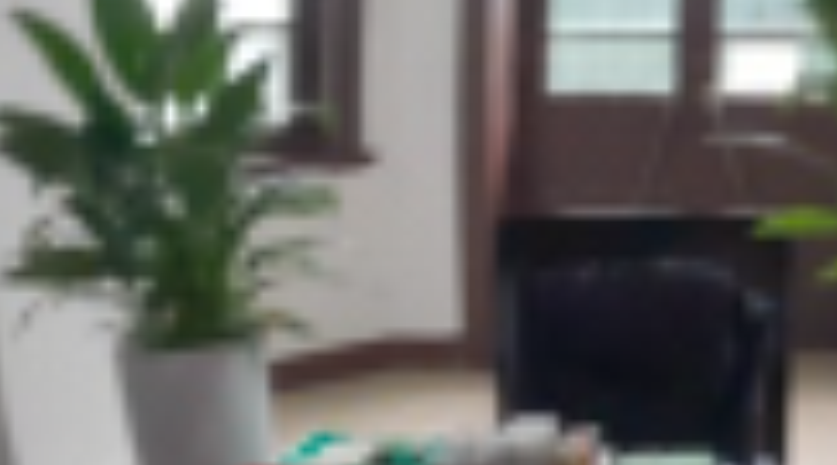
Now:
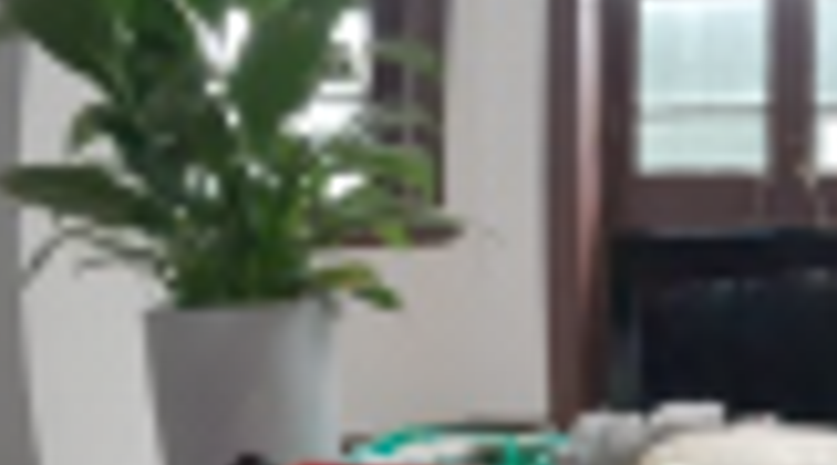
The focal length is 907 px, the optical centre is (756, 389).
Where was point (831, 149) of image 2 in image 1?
[736, 74]
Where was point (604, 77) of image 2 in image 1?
[518, 4]
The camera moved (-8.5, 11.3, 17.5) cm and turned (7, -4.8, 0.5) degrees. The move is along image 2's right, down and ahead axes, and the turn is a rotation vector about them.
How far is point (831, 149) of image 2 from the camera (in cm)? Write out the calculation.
In image 1: (736, 74)
Lens distortion: too large to triangulate
Estimated depth ≈ 365.9 cm
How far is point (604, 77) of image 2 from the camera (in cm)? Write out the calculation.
In image 1: (518, 4)
Lens distortion: too large to triangulate
Estimated depth ≈ 354.7 cm
